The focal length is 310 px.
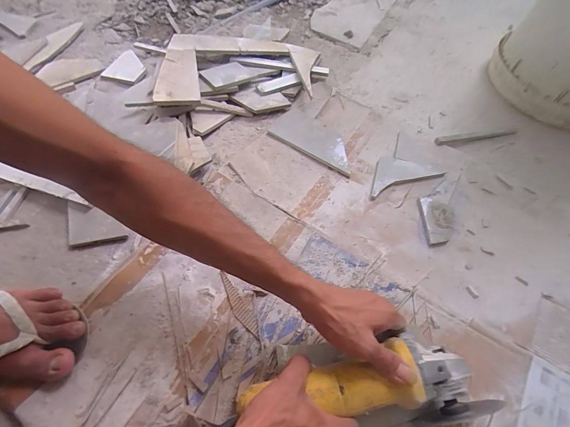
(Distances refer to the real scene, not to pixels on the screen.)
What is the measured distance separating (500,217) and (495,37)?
55.4 cm

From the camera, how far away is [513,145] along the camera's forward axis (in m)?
0.66

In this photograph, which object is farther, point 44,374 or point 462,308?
point 462,308

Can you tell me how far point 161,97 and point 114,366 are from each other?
1.485 ft

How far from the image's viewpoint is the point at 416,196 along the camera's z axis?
56.9 centimetres

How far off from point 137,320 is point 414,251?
0.43 metres

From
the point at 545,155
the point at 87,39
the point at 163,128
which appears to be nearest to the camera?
the point at 163,128

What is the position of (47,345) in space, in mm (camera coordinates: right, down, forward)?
(-296, 164, 394)

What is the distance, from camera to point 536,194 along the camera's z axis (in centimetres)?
58.1

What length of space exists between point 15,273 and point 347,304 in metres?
0.49

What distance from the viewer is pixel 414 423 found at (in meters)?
0.38

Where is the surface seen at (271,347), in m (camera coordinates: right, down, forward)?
(-0.018, 0.180, 0.422)

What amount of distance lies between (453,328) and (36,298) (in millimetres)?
571

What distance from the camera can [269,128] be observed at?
658 millimetres

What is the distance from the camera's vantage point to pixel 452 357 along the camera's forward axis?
0.36m

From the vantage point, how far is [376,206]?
1.825 feet

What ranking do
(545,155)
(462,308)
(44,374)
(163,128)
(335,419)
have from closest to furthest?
(335,419) → (44,374) → (462,308) → (163,128) → (545,155)

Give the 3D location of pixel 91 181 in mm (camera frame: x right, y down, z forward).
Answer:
(-179, -30, 293)

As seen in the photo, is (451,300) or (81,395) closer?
(81,395)

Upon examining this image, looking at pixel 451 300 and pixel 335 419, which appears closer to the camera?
pixel 335 419

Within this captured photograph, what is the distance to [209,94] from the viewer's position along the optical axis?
0.65 meters

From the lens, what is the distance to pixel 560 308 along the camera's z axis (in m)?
0.47

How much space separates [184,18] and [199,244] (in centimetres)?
86.5
